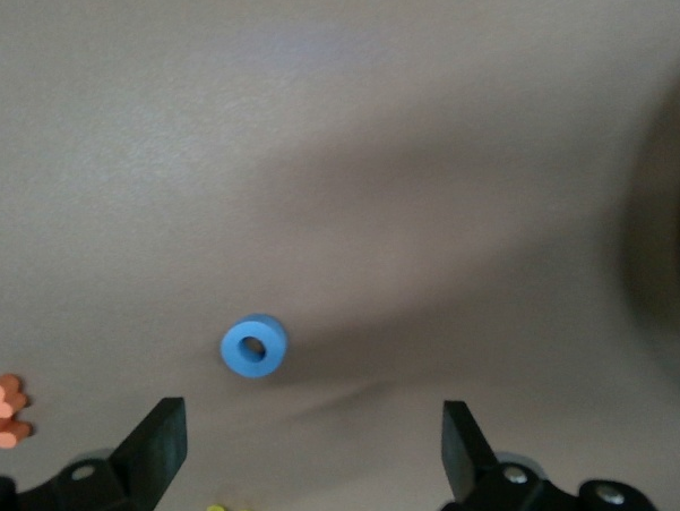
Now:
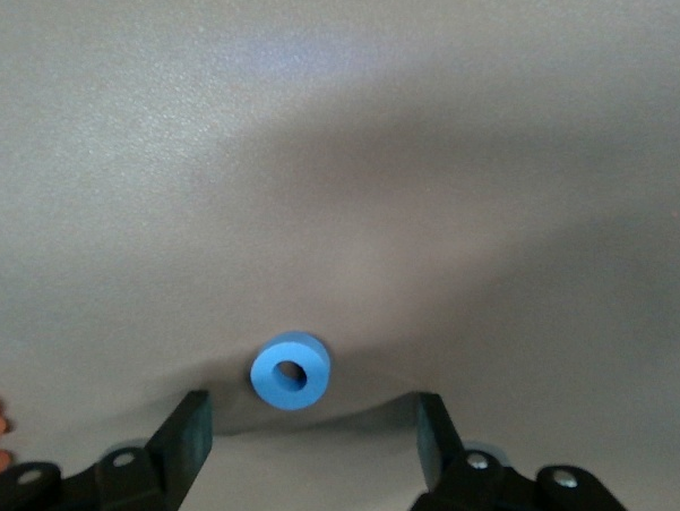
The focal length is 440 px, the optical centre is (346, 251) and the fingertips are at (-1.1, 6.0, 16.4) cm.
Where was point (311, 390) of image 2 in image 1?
[270, 361]
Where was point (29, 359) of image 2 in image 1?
[44, 344]
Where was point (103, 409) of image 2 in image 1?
[103, 385]
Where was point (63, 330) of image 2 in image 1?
[70, 319]
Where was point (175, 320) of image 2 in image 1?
[160, 307]
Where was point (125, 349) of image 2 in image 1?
[120, 333]
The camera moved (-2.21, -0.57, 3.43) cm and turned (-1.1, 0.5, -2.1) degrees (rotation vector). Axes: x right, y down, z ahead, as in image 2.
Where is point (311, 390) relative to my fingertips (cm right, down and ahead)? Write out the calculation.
Same point in image 1: (270, 361)
Lens distortion: small
Without the rotation = (270, 361) rotated by (1.1, -0.5, 2.1) degrees = (263, 349)
Shift in x = 263 − 311 = -48 px
Pixels from centre = 263 − 346 = -83 px
Depth = (focal length × move right − pixels from centre × move ahead) ÷ shift = (440 × (-2.21) − (-83) × 3.43) ÷ (-48) = (-972.4 − (-284.69)) ÷ (-48) = -687.71 ÷ (-48) = 14.3 cm
Right of the camera = (x − centre x) × depth ÷ focal length = (311 − 346) × 14.3 ÷ 440 = -1.1 cm
Down from the camera = (y − centre y) × depth ÷ focal length = (390 − 251) × 14.3 ÷ 440 = 4.5 cm
From the fingertips = (right, down, depth) − fingertips = (-1.1, 4.5, 14.3) − (-1.1, 6.0, 16.4) = (0.0, -1.5, -2.1) cm
Between the fingers? maybe
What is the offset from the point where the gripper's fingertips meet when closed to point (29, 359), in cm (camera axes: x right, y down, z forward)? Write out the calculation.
Same point in image 1: (44, 344)
Lens distortion: small
Without the rotation = (44, 344) rotated by (1.1, -0.5, 2.1) degrees = (36, 325)
Shift in y = 325 − 359 = -34 px
Pixels from centre = 325 − 251 = 74 px
Depth = (focal length × move down − pixels from centre × move ahead) ÷ shift = (440 × (-0.57) − 74 × 3.43) ÷ (-34) = (-250.8 − 253.82) ÷ (-34) = -504.62 ÷ (-34) = 14.8 cm
Right of the camera ≈ -10.8 cm
Down from the camera ≈ 3.7 cm
From the fingertips = (right, down, depth) − fingertips = (-10.8, 3.7, 14.8) − (-1.1, 6.0, 16.4) = (-9.7, -2.3, -1.6) cm
Between the fingers? no
